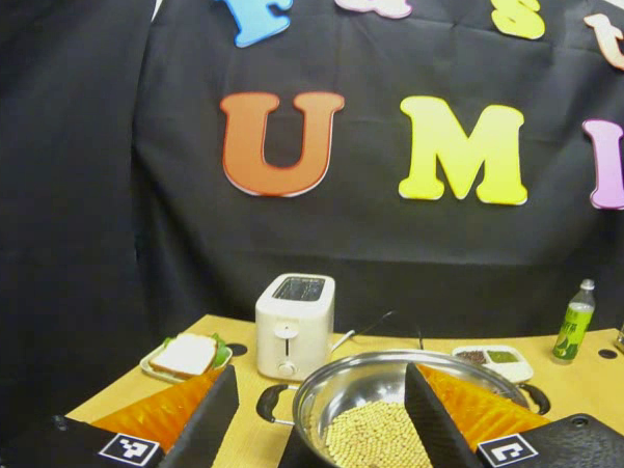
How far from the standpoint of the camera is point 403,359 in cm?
39.6

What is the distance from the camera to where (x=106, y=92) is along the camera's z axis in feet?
2.143

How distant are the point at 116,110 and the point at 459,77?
2.931 ft

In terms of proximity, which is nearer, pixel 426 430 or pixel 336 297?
pixel 426 430

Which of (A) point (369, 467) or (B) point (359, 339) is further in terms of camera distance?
(B) point (359, 339)

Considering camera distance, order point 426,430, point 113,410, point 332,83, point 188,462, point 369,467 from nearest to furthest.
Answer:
point 188,462 → point 426,430 → point 369,467 → point 113,410 → point 332,83

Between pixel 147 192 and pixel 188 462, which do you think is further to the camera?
pixel 147 192

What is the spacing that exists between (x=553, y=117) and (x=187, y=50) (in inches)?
41.34

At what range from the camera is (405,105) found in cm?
74.9

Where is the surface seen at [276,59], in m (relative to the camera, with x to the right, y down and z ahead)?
(-0.101, -0.531, 0.776)

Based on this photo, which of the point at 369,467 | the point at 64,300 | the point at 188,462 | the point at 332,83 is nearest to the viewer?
the point at 188,462

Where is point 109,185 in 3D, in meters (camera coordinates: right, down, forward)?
(-0.499, -0.133, 0.699)

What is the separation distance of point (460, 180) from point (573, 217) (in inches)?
13.48

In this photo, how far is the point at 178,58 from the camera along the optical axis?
763 millimetres

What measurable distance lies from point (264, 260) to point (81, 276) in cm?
45.5

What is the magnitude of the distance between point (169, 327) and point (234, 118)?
65.5 centimetres

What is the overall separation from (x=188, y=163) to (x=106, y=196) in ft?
0.754

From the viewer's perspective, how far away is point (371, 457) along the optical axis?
0.262 m

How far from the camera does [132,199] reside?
2.560ft

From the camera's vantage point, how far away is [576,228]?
66.9 centimetres

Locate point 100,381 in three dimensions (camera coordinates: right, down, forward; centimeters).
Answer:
(-53.8, 41.9, 63.1)

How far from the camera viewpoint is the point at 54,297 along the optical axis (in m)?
0.559

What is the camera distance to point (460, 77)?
2.339 feet
